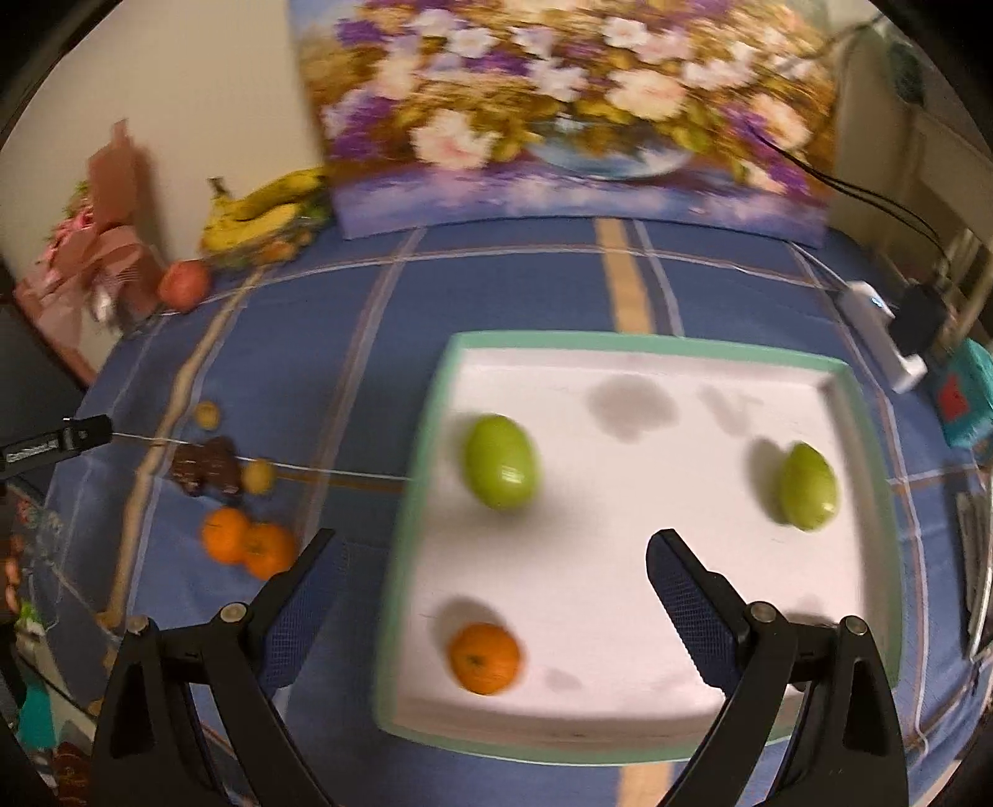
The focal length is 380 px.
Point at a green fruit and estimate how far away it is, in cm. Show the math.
Location: (500, 463)
Endpoints: (500, 414), (500, 510)
Size in the image = 510 − 414 = 96 px
True size ≈ 4.9 cm
Distance = focal length × true size / size in the image = 380 × 4.9 / 96 = 19.4 cm
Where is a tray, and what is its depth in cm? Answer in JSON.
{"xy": [620, 518], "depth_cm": 19.4}
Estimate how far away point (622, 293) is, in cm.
27.6
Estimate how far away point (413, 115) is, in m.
0.29
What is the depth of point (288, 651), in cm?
6.5
